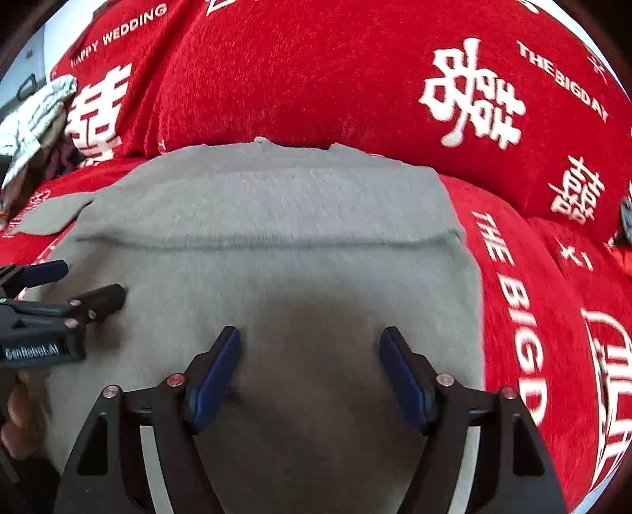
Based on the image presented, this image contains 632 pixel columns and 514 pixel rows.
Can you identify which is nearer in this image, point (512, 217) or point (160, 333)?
point (160, 333)

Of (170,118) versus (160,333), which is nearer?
(160,333)

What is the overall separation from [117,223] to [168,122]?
324mm

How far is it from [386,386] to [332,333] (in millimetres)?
38

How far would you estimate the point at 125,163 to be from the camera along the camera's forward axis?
0.40 meters

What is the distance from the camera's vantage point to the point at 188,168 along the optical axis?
27.8 centimetres

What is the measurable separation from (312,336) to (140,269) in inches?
5.19

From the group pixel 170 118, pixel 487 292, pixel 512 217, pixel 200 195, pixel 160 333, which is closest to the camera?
pixel 160 333

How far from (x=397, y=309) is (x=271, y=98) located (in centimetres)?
35.2

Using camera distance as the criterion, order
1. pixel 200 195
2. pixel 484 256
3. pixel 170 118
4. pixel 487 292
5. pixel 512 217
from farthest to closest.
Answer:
pixel 170 118
pixel 512 217
pixel 200 195
pixel 484 256
pixel 487 292

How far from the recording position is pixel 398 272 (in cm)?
14.9

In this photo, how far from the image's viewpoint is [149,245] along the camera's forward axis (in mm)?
164

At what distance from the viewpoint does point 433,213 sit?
0.664 ft

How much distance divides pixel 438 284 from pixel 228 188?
0.661 ft

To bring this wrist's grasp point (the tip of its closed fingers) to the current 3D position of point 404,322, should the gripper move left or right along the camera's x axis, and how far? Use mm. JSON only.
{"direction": "right", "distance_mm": 50}

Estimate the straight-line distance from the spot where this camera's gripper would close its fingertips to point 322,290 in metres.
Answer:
0.03

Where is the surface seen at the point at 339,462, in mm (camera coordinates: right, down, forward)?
(13, 83, 80)

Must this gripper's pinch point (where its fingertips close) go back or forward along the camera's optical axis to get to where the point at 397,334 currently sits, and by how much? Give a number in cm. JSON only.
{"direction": "back", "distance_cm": 2.5}

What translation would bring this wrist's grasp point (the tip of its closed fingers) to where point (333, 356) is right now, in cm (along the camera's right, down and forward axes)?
(1.0, 0.5, -1.7)

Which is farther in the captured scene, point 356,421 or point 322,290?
point 322,290

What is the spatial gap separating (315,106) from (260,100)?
0.09 metres

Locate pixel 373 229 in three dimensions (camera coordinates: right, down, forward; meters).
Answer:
(0.047, -0.030, 0.175)

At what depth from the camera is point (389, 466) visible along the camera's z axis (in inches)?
3.01

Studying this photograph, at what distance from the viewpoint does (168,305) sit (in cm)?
12.9

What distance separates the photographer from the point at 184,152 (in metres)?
0.33

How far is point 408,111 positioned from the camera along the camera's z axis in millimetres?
276

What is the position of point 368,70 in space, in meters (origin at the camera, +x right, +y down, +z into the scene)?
(0.083, -0.282, 0.252)
